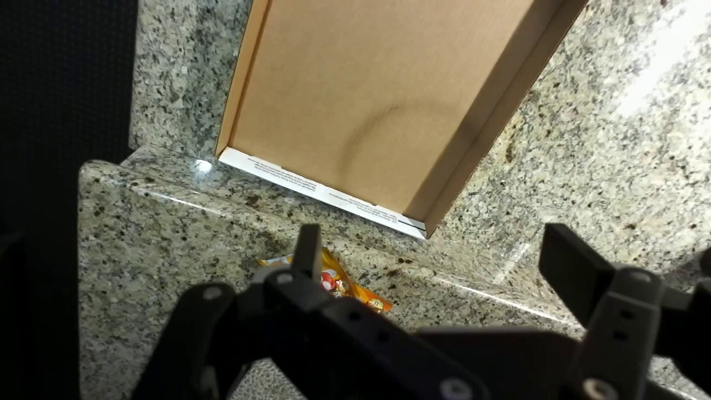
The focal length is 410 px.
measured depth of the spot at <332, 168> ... 23.0 in
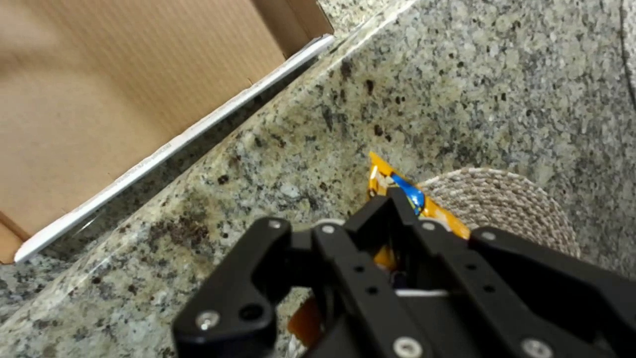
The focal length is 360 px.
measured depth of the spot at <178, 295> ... 9.4 in
